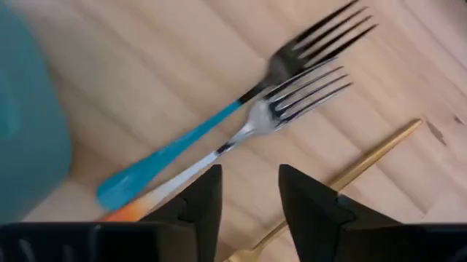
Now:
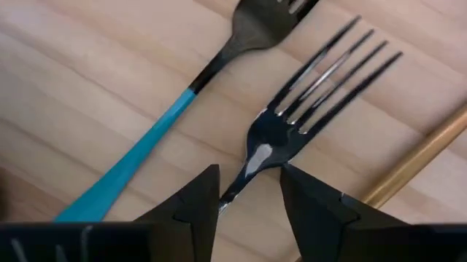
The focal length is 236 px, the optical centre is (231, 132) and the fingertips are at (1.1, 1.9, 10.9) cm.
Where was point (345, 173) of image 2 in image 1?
[317, 169]
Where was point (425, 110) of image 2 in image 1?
[367, 139]
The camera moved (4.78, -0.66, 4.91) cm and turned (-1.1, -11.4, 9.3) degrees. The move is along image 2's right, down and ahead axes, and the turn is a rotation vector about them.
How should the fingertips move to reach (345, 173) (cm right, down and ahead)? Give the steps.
Match in image 1: (317, 169)
Lens distortion: small
With the camera's turn undone = (317, 169) rotated by (1.1, 11.4, -9.3) degrees = (380, 148)
Disparity in x = 380 - 345 = 35 px
Pixels from centre = 380 - 231 = 149 px
Depth = (focal length * move right - pixels from centre * move ahead) / disparity = (236 * 4.78 - 149 * 4.91) / 35 = (1128.08 - 731.59) / 35 = 396.49 / 35 = 11.3 cm
Right of the camera = (x - centre x) * depth / focal length = (345 - 231) * 11.3 / 236 = 5.5 cm
Down from the camera = (y - centre y) * depth / focal length = (173 - 132) * 11.3 / 236 = 2.0 cm
From the fingertips = (right, down, depth) - fingertips = (5.5, 2.0, 11.3) - (1.1, 1.9, 10.9) = (4.4, 0.1, 0.4) cm
If I closed now, would that point be between the fingertips? maybe
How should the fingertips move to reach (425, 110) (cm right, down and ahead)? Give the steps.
Match in image 1: (367, 139)
Lens distortion: small, but the point shifts too little to triangulate reliably
Depth ≈ 10.0 cm
Right of the camera = (x - centre x) * depth / focal length = (425 - 231) * 10.0 / 236 = 8.2 cm
Down from the camera = (y - centre y) * depth / focal length = (110 - 132) * 10.0 / 236 = -0.9 cm
From the fingertips = (right, down, depth) - fingertips = (8.2, -0.9, 10.0) - (1.1, 1.9, 10.9) = (7.1, -2.8, -0.9) cm
If I closed now, would that point be between the fingertips? no
